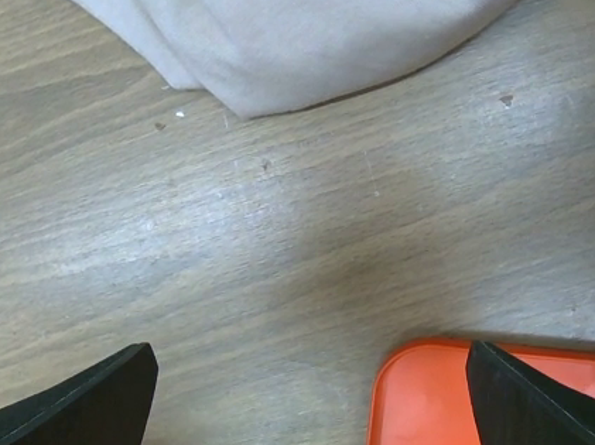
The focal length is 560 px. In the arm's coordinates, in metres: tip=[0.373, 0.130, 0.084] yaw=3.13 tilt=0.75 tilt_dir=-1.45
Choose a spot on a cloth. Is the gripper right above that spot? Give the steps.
Cloth: at (272, 26)
Spot straight below the gripper: (336, 311)
Offset right in the picture ≈ -0.015 m
Offset up in the picture ≈ 0.096 m
Picture right, in the arm's axes = (cos(yaw), sin(yaw)) = (cos(3.13), sin(3.13)) = (-1.000, 0.012)
Picture up, in the arm's axes = (-sin(yaw), cos(yaw)) = (-0.012, -1.000)
Move = offset right * picture right + offset up * picture up = -0.015 * (-1.000, 0.012) + 0.096 * (-0.012, -1.000) = (0.014, -0.096) m
Goal = tip + move = (0.373, 0.130) + (0.014, -0.096) = (0.387, 0.034) m
Distance to move = sqrt(0.014^2 + (-0.096)^2) = 0.097 m
Lined up (within 0.02 m)? 0.097 >= 0.02, so no
